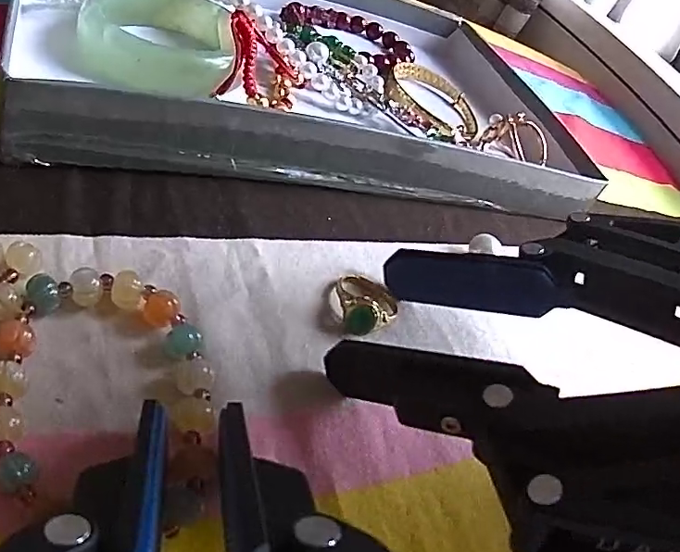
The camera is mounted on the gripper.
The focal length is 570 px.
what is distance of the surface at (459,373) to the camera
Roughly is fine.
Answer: 136 mm.
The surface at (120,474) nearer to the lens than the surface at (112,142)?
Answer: Yes.
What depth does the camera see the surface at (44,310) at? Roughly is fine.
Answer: 130 mm.
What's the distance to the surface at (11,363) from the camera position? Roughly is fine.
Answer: 116 mm.
